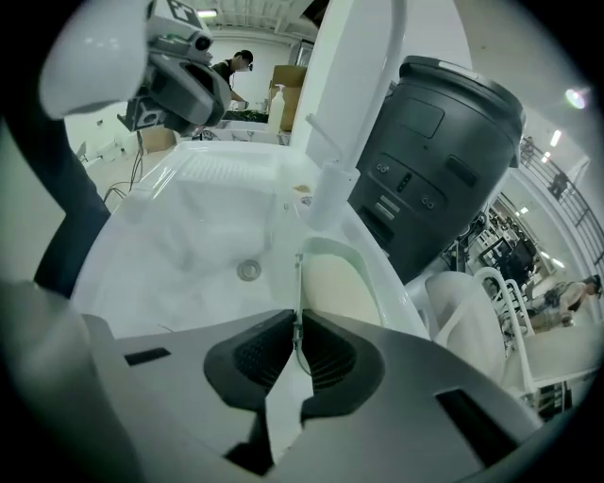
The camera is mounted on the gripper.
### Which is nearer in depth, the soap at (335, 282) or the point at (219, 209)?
the soap at (335, 282)

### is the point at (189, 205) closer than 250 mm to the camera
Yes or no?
no

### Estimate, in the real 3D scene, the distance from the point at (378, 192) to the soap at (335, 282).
583 mm

